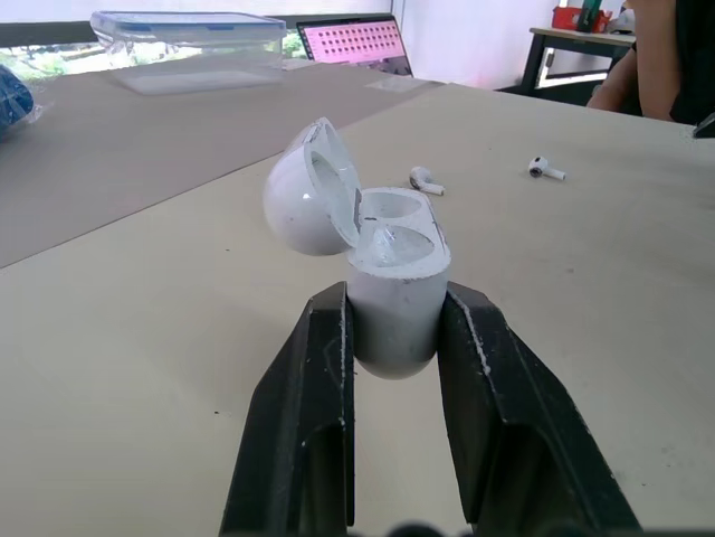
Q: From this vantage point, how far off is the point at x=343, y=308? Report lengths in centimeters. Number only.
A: 8.0
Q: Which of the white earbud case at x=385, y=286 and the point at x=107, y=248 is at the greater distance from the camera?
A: point at x=107, y=248
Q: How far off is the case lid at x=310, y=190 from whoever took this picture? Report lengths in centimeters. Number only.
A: 7.1
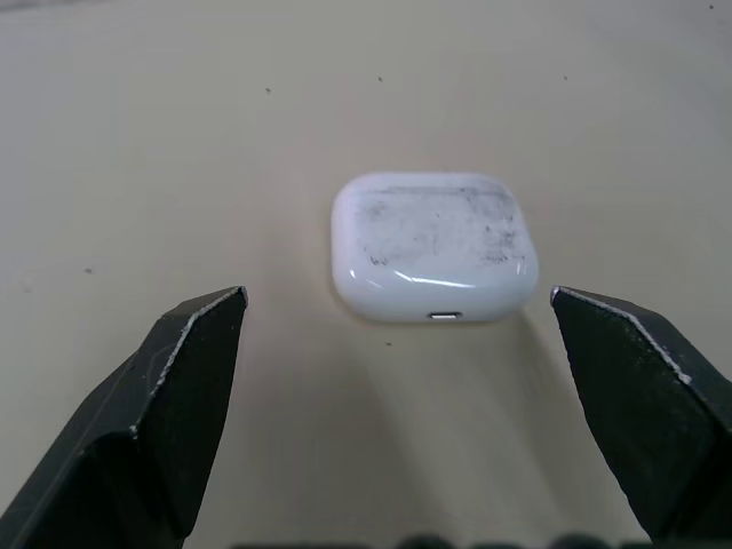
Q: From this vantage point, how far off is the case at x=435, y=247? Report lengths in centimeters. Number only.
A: 11.0
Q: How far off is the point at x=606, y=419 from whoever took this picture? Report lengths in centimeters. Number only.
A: 7.9
